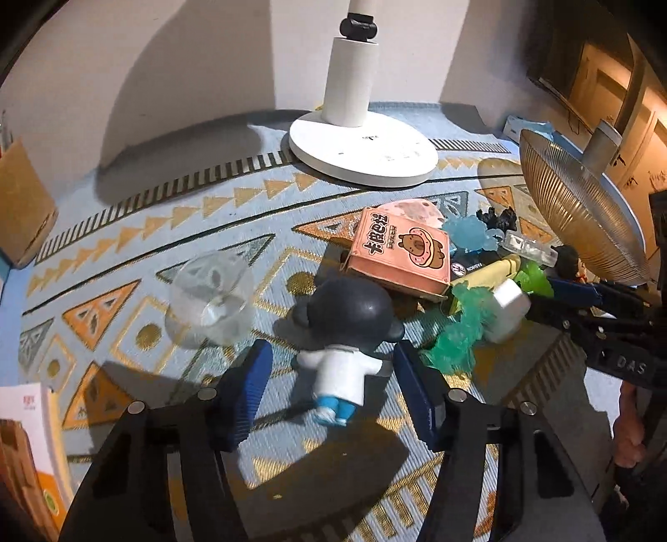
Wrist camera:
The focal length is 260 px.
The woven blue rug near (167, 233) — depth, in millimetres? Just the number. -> 162
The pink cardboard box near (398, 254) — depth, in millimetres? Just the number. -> 129
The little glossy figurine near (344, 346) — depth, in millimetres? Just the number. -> 109
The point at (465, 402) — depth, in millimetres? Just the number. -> 68
